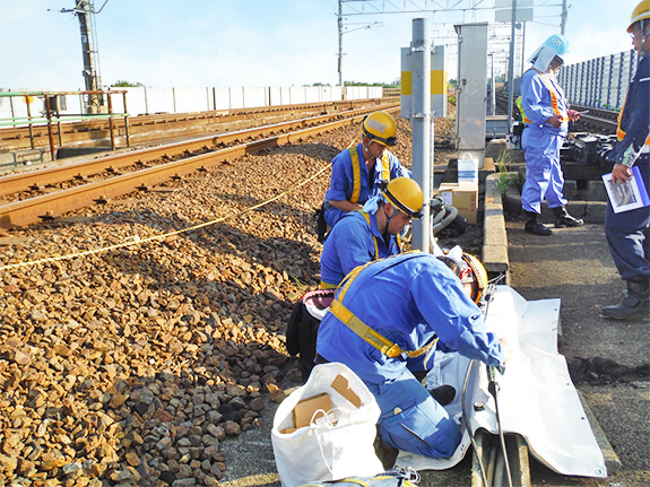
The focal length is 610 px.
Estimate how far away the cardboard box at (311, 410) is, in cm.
309.4
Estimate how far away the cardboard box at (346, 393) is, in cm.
304.7
